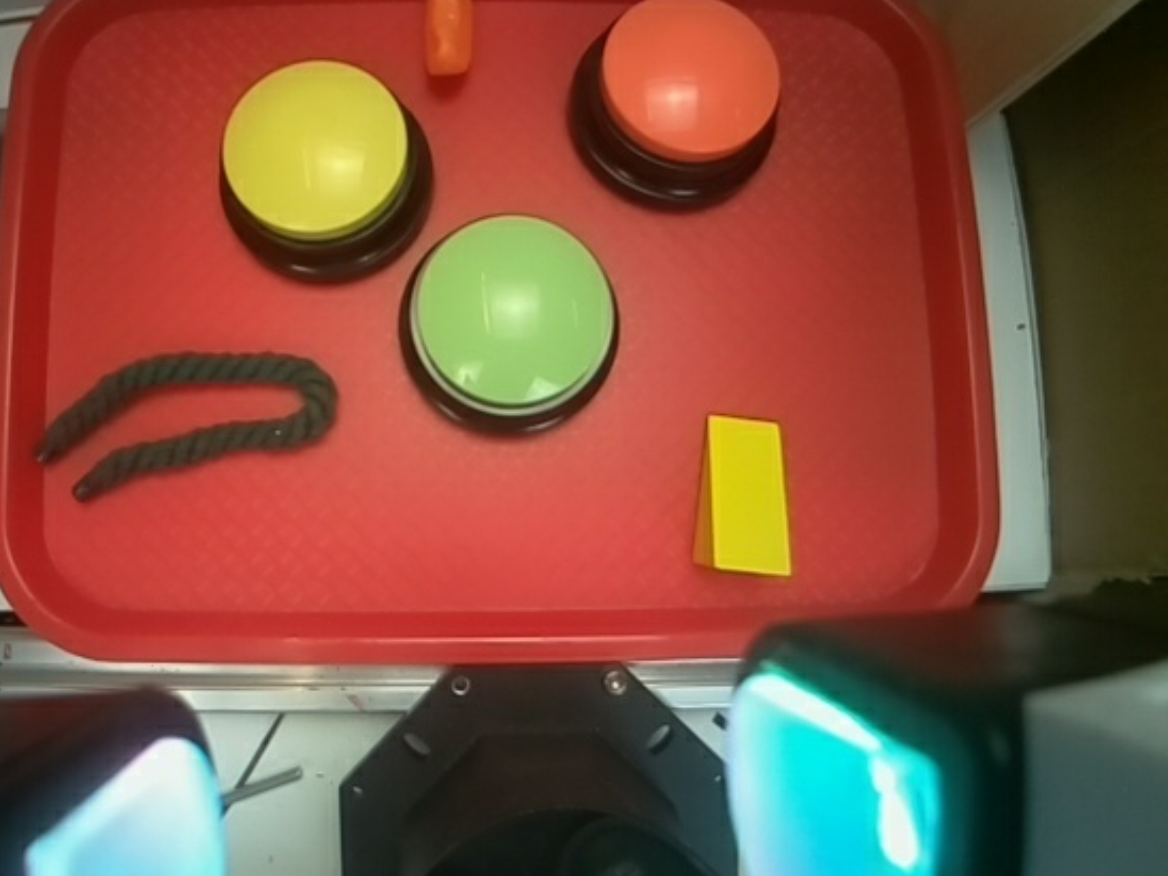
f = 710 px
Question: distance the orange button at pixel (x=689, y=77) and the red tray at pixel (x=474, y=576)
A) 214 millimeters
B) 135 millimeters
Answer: A) 214 millimeters

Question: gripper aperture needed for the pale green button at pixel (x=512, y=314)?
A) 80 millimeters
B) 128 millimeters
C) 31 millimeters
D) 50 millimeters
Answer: A) 80 millimeters

